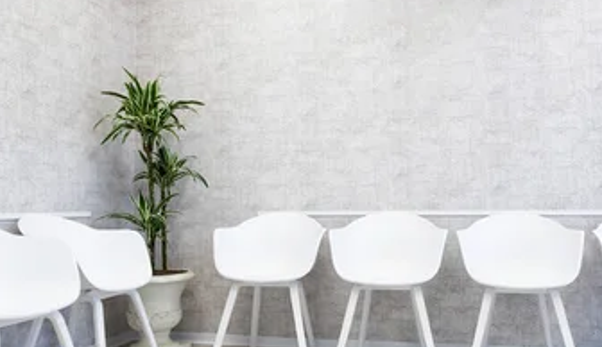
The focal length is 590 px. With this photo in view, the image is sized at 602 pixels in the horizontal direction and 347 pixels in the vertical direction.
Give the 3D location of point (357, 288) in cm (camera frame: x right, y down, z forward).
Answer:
(28, 57, 290)

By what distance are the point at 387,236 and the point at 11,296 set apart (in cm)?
186

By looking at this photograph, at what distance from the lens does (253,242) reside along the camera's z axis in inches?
132

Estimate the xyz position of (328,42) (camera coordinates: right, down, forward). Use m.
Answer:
(0.17, -0.81, 3.66)

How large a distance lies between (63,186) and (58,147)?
21 cm

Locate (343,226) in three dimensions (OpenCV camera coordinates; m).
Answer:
(0.25, 0.32, 3.53)

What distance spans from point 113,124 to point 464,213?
2.17 metres

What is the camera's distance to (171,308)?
3.36 meters

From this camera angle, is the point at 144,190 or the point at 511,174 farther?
the point at 144,190

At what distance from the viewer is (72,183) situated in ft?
10.8

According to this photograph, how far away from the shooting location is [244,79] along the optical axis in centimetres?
379

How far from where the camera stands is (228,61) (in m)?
3.82

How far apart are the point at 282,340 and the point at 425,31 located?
2057mm

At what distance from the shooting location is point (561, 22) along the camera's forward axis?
3.32 m

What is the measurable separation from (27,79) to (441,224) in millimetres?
2322

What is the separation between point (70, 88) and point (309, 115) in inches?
53.4

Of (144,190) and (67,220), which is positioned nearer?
(67,220)

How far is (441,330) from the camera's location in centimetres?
335

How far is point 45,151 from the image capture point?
309cm

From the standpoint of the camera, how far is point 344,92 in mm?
3618
